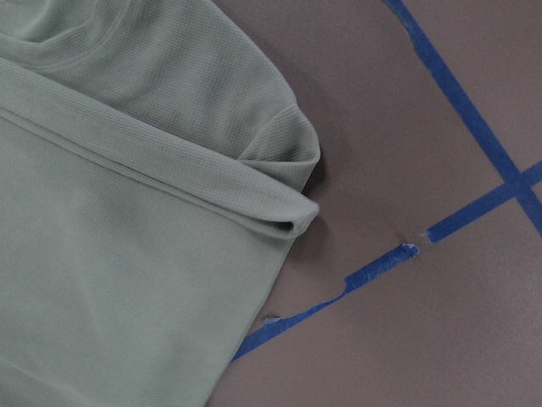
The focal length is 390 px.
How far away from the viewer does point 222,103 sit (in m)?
0.258

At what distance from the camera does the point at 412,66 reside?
0.237m

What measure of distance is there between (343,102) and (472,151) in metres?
0.082

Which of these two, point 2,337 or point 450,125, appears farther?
point 2,337

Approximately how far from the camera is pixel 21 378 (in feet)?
1.000

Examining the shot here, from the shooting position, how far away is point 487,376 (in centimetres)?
24.2

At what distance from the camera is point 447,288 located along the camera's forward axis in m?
0.243

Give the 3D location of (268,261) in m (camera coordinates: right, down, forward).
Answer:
(-0.003, 0.040, 0.261)

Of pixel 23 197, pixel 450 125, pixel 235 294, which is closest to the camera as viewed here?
pixel 450 125

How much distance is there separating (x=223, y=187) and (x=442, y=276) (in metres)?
0.148

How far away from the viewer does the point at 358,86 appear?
0.801ft

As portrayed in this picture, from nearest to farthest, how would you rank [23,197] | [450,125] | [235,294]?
1. [450,125]
2. [235,294]
3. [23,197]

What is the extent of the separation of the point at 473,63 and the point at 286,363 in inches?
8.81

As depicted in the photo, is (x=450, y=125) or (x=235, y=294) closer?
(x=450, y=125)

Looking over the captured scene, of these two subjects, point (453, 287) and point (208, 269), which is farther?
point (208, 269)

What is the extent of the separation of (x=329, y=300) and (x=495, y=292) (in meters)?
0.101

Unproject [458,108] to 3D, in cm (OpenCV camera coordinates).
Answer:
(11.1, -5.6, 23.3)

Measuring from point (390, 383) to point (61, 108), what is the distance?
0.961 feet

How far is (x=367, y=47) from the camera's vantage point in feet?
0.792

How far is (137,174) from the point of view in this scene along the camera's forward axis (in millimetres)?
270

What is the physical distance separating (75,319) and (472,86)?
0.312 metres

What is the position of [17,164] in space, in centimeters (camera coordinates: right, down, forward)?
(-19.3, -2.9, 29.6)

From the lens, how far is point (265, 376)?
0.892 feet
